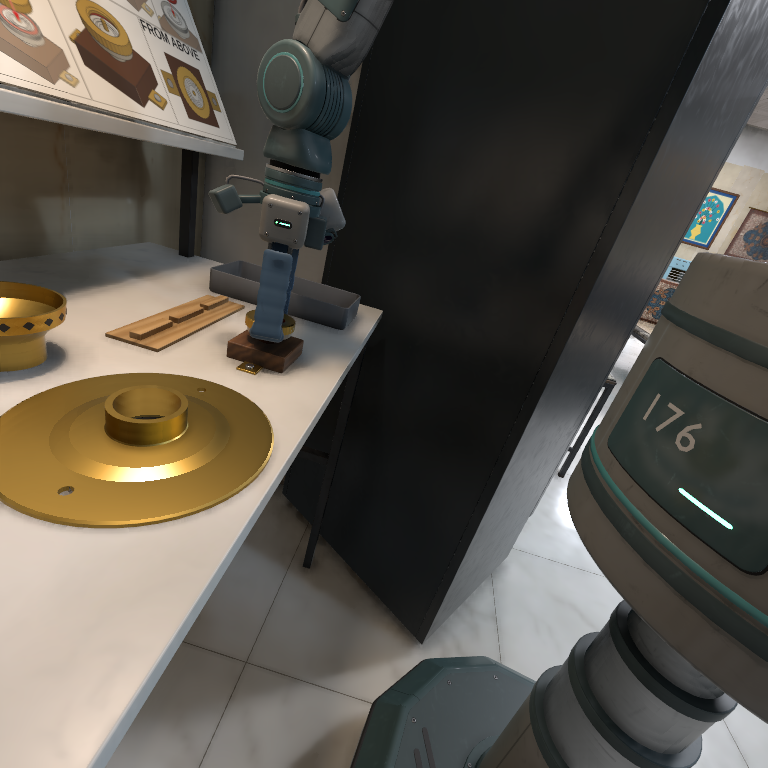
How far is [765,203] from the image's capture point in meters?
6.480

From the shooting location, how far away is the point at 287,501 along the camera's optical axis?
1.349 metres

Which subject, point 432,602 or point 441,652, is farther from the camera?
point 441,652

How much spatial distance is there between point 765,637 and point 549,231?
0.559 metres

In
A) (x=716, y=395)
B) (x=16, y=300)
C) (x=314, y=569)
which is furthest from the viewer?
(x=314, y=569)

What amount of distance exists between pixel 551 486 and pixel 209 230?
1662 mm

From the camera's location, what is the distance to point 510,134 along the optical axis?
2.171 ft

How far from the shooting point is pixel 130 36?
531mm

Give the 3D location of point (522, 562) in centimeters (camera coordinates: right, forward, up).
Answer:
(46.5, 137.1, -59.9)

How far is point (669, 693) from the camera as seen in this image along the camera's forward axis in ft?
1.311

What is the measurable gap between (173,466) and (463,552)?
71.2cm

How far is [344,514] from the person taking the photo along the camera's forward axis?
1.125m

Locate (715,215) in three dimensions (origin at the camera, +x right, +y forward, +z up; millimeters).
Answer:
(5379, 6635, 2734)

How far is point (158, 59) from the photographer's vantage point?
57.6 cm

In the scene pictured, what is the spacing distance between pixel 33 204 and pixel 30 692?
28.69 inches

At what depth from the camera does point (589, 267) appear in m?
0.616

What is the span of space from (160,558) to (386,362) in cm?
71.1

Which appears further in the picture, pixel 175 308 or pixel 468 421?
pixel 468 421

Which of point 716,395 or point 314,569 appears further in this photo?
point 314,569

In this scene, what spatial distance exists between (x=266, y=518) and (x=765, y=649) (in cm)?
120.2

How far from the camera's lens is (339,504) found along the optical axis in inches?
44.59

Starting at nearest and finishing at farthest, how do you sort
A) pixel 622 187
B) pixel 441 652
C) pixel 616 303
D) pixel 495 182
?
pixel 622 187
pixel 495 182
pixel 616 303
pixel 441 652

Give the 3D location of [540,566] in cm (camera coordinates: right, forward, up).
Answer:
(52.7, 137.6, -61.4)
